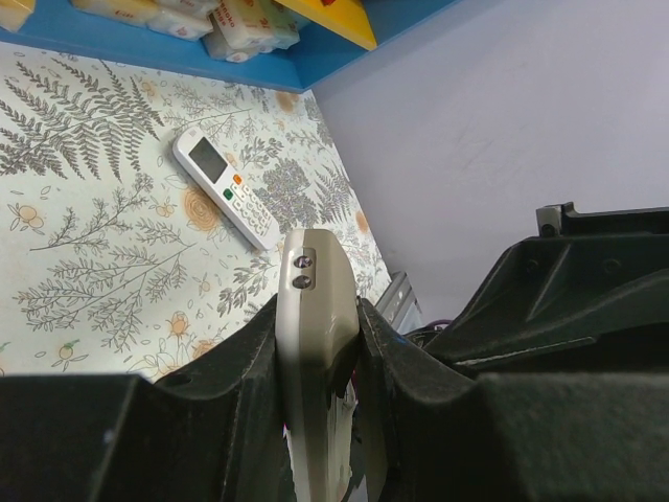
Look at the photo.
how long is the small white remote at column 195, row 152
~0.145 m
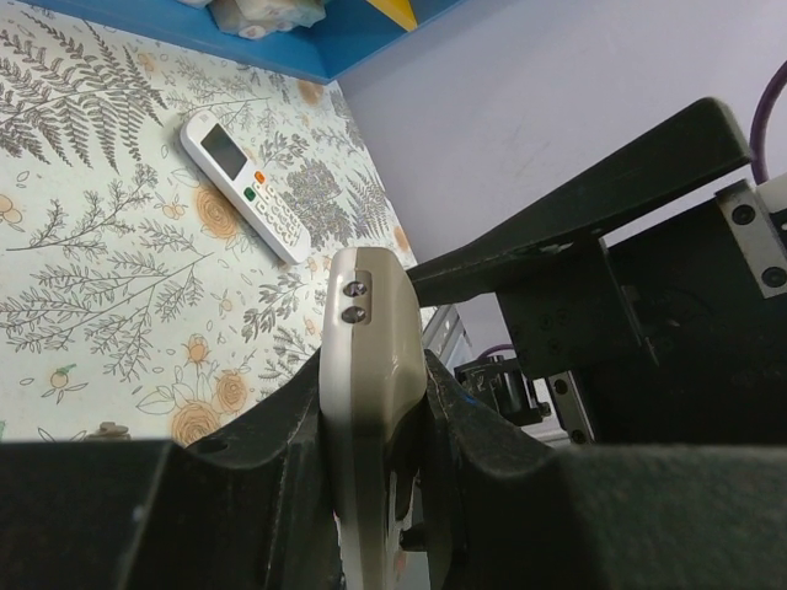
how long is the white remote at column 209, row 144
~0.143 m
